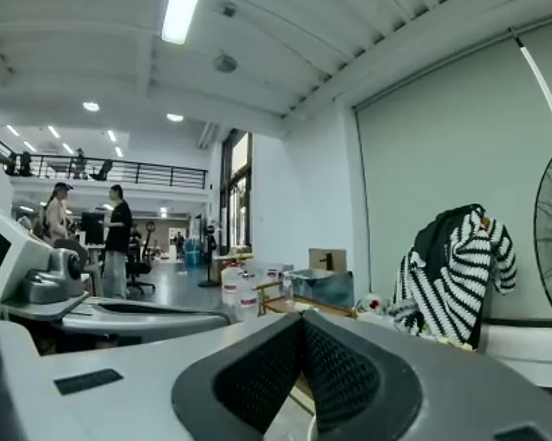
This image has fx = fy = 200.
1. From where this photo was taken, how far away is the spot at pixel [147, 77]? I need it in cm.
161.7
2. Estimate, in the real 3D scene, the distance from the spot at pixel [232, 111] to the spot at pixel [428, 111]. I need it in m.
2.191
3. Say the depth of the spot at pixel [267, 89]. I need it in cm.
217.1
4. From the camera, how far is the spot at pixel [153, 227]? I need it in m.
3.102
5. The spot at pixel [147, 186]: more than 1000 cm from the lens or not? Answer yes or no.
No.
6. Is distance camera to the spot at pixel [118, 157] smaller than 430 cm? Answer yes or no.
No.
